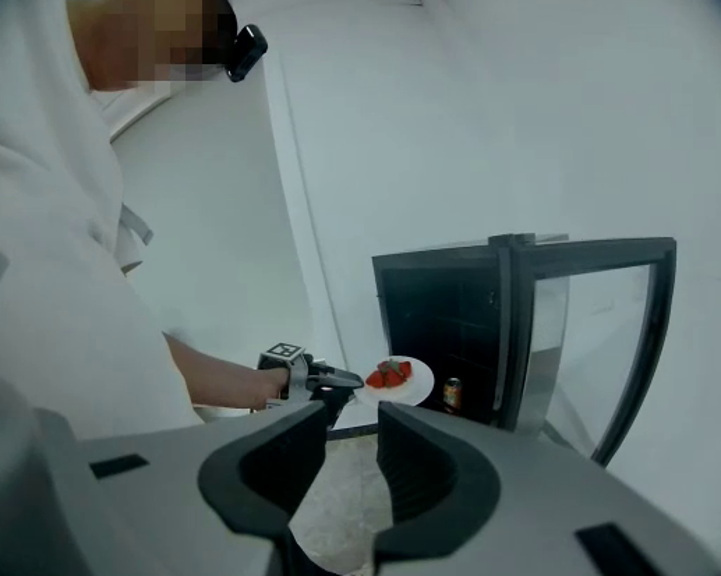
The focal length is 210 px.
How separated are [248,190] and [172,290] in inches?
34.22

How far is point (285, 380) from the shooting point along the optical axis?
316 millimetres

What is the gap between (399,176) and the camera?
34.65 inches

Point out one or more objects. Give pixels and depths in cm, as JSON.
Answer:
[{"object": "plate", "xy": [413, 384], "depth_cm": 36.9}]

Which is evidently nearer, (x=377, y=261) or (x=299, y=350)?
(x=299, y=350)

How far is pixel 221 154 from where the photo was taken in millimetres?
1004

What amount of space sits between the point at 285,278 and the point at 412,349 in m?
0.802

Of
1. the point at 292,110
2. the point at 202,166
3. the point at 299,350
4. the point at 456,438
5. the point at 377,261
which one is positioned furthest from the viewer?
the point at 202,166

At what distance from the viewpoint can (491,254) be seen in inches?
11.20

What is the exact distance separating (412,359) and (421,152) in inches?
35.47

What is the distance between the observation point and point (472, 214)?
0.900m

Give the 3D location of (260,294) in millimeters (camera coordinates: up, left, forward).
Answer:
(-35, 576, 1142)

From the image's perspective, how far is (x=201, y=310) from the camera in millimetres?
1170

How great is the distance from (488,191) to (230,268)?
1425 mm

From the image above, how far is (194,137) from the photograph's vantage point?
981mm

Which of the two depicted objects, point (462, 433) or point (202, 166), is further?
point (202, 166)

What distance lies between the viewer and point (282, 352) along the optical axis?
1.194ft

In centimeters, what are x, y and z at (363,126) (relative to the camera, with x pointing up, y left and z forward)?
(74.2, -1.4, 84.5)
